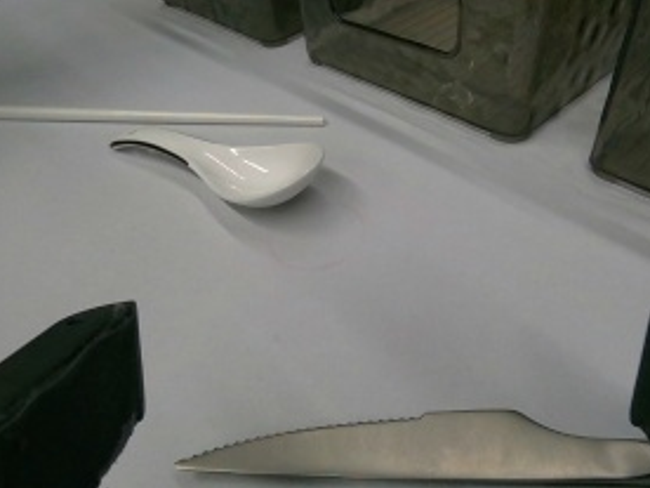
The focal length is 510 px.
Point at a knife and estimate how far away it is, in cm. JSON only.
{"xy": [488, 446], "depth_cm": 14.0}
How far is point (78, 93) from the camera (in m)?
0.321
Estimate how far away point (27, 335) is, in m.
0.191
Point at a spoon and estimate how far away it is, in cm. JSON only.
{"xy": [255, 177], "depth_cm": 21.5}
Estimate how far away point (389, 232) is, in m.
0.202
